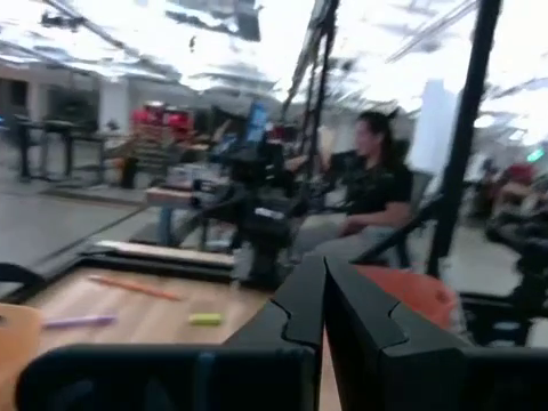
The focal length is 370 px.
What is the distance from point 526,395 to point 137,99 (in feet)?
17.953

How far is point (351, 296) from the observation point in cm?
7.6

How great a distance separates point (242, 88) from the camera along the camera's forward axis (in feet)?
16.224

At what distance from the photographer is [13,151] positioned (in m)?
5.022

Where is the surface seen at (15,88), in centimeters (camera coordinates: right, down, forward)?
(-332.6, -151.0, 494.1)

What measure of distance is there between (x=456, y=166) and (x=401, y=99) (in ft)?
13.917

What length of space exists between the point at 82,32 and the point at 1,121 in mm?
1569

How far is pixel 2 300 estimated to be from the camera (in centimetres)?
56.0

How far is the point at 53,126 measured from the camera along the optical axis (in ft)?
16.514

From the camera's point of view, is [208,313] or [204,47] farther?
[204,47]

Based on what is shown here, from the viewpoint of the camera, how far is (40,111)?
498.9cm

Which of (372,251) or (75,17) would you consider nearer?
(372,251)

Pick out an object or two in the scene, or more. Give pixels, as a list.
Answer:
- person (369, 188)

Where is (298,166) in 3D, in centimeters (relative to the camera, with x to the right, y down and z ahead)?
(4.4, -7.0, 65.6)

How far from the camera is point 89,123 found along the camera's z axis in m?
5.054

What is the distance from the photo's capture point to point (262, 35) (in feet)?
15.249

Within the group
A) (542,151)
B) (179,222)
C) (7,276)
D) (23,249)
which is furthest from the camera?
(542,151)

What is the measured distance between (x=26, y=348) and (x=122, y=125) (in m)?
5.107
